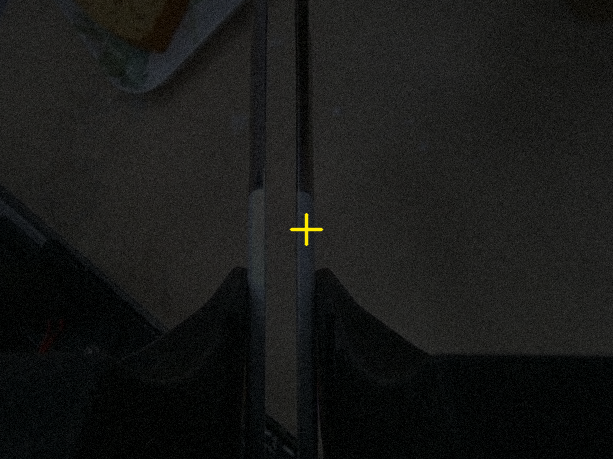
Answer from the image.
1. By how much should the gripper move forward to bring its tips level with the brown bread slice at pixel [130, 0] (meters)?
0.321
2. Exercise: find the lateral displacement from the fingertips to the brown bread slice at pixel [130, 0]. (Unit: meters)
0.137 left
